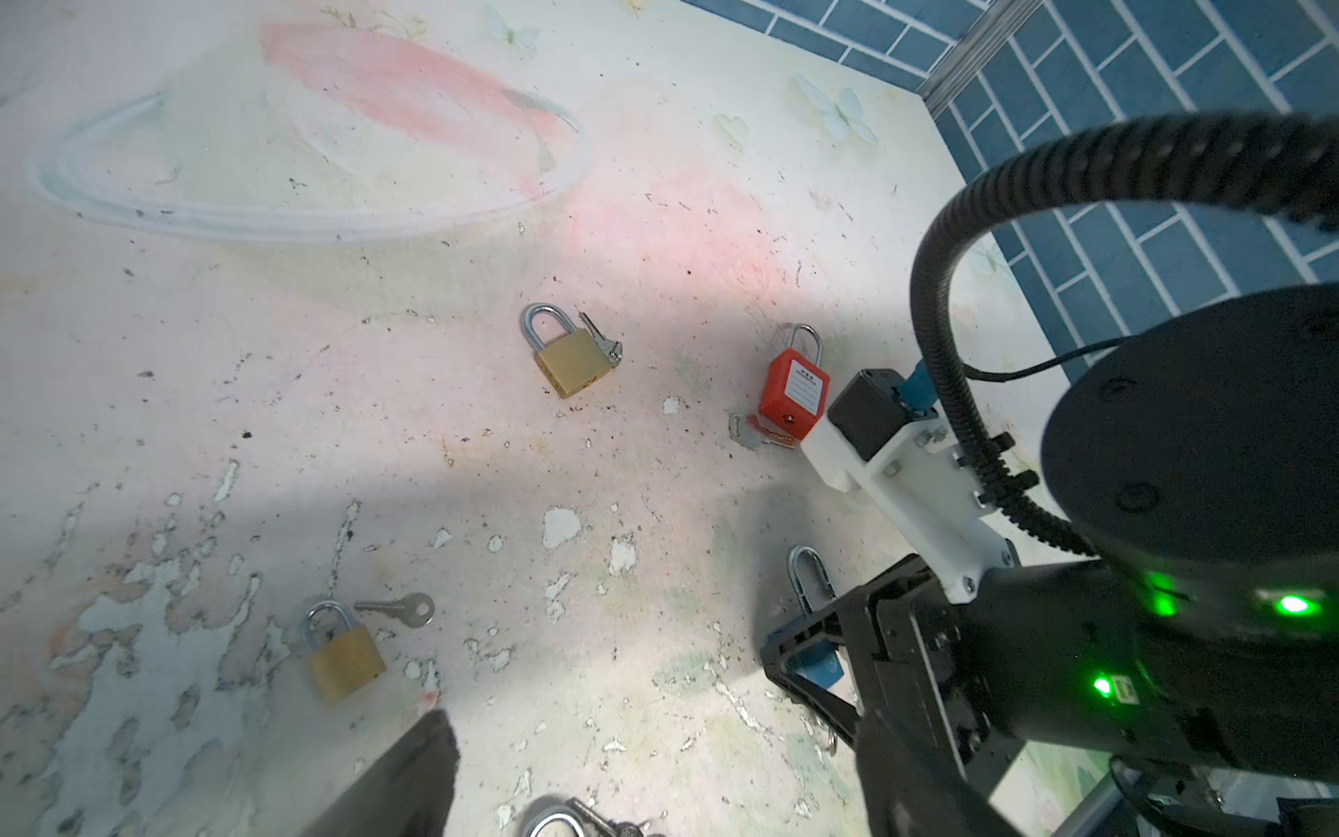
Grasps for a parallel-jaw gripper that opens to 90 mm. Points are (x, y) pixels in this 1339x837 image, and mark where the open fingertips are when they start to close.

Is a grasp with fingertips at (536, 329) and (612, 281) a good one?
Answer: No

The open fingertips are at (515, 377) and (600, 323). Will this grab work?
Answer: Yes

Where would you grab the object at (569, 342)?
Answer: [[537, 384], [611, 326]]

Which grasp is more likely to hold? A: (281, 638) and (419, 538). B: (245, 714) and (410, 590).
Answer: B

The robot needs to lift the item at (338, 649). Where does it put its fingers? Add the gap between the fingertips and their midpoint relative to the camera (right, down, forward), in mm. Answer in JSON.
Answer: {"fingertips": [[273, 689], [394, 612]], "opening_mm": 44, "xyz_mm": [-122, 69, 182]}

